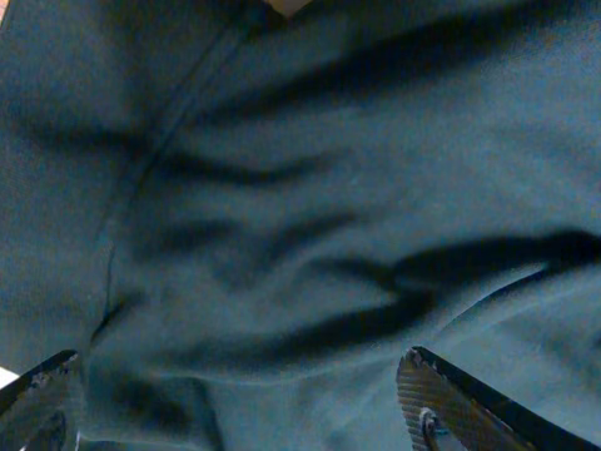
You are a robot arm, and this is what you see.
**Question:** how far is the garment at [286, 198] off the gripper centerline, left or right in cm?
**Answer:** 1.9cm to the right.

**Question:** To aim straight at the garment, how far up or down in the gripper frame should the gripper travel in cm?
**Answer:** 0.4cm up.

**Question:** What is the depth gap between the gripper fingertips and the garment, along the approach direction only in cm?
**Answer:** Approximately 9.7cm.

